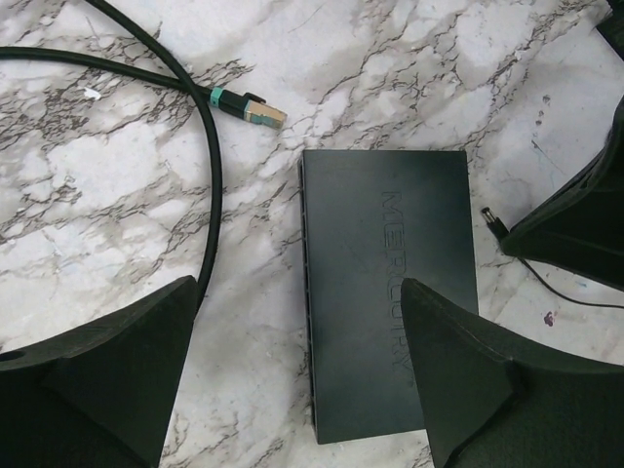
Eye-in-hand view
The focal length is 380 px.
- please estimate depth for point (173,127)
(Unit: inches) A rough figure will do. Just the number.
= 9
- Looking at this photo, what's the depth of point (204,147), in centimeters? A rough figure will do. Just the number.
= 22
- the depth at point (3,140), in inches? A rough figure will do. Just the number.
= 8
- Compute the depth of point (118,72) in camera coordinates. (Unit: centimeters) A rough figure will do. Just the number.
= 21
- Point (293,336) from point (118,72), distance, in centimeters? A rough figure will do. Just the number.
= 18
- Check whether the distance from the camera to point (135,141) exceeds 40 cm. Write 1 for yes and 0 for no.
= 0
